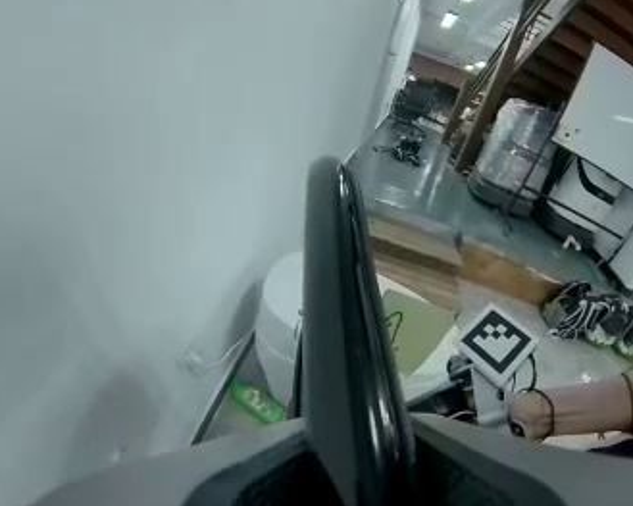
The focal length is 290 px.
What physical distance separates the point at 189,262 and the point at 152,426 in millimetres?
395

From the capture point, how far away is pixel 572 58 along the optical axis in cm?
191.8

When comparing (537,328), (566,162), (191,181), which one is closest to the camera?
(191,181)

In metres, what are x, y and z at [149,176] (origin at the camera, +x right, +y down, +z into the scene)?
(-0.259, -0.119, 0.424)

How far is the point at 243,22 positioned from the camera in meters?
0.48

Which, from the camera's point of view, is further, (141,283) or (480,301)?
(480,301)

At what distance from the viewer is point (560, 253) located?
2.13 metres

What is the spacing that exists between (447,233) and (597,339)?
1.49m

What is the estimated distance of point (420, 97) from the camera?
529.1 centimetres

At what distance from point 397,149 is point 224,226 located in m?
3.10

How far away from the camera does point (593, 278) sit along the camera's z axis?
6.220ft

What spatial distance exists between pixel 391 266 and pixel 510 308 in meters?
1.00

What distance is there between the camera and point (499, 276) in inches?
74.67

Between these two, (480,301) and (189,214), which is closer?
(189,214)

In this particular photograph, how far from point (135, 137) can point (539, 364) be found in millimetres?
2122

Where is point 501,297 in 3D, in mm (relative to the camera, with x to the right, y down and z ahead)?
(1393, 330, 1910)

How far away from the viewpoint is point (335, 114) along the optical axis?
1.49 m

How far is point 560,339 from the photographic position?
162.3cm

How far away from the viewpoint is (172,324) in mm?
602

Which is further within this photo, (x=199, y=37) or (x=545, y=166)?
(x=545, y=166)

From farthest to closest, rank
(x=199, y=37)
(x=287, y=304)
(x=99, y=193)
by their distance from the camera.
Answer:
(x=287, y=304), (x=199, y=37), (x=99, y=193)

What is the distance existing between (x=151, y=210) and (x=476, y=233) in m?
2.17

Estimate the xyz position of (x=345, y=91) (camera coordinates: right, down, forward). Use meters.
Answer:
(0.138, -0.900, 1.506)
